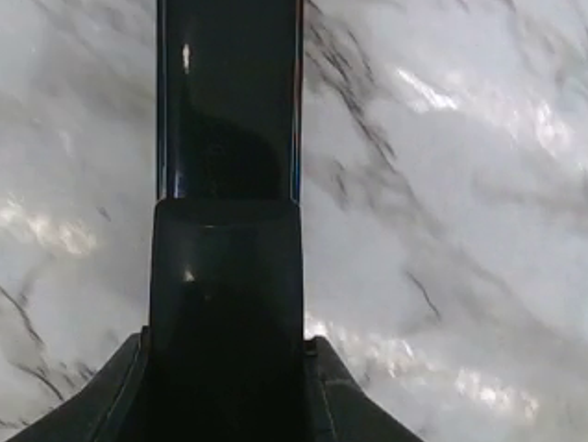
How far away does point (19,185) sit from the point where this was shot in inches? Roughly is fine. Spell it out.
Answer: Seven inches
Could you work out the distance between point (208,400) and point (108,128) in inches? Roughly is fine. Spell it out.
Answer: Three inches
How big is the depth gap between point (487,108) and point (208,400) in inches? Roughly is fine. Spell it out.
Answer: Three inches
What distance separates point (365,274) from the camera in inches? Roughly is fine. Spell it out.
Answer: Eight inches
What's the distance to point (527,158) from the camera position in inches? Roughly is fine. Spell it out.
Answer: Seven inches
